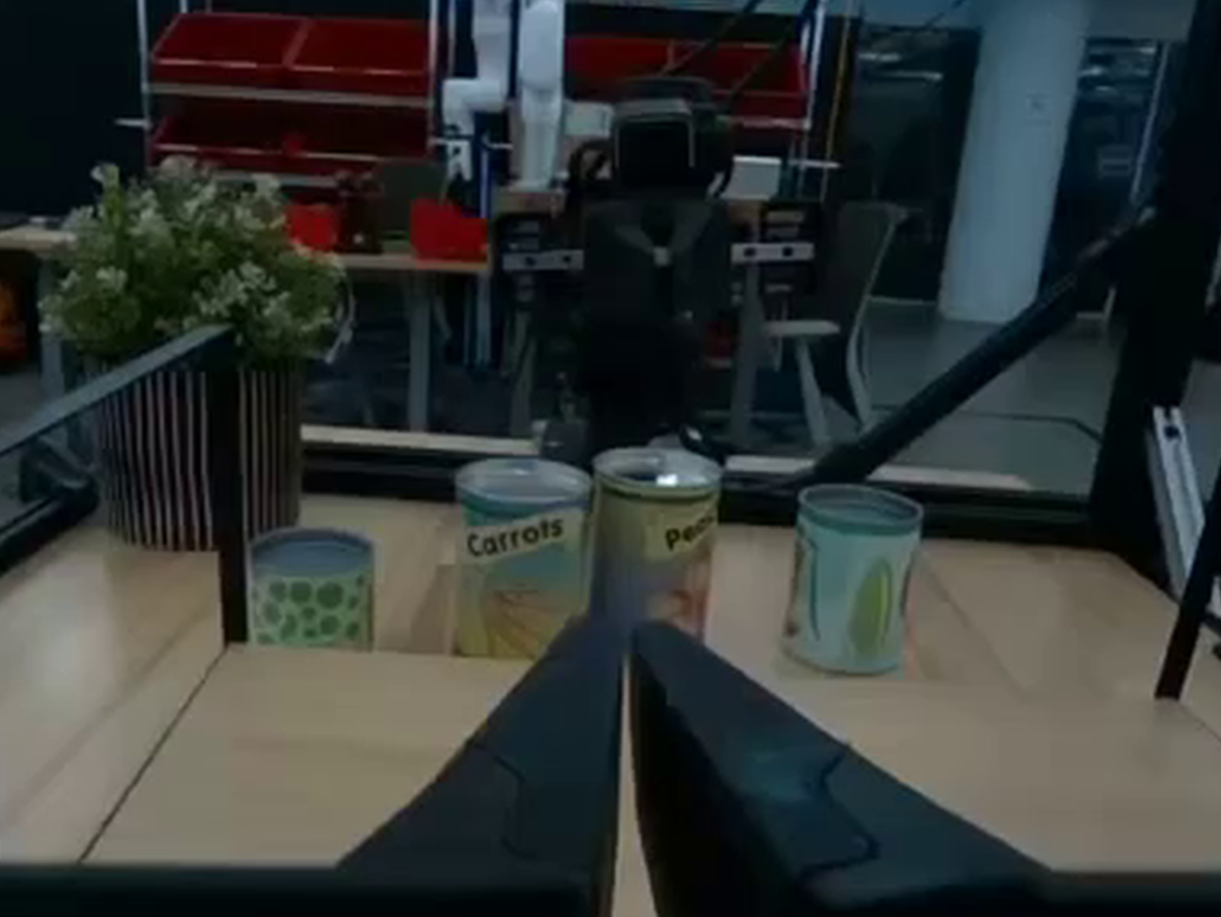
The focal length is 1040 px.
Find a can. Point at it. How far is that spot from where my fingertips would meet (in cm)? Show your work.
Where the fingertips would meet: at (642, 678), depth ~ 11.0 cm
Can: at (520, 597), depth ~ 51.9 cm
Ahead = object depth - fingertip depth = 51.9 - 11.0 = 40.9 cm
Right of the fingertips ~ -2.3 cm
Down from the fingertips ~ 3.1 cm
Distance = sqrt(ahead**2 + right**2 + down**2) = sqrt(40.9**2 + (-2.3)**2 + 3.1**2) = 41.1 cm
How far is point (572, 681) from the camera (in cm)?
8.8
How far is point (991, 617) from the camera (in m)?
0.637
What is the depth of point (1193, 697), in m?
0.549
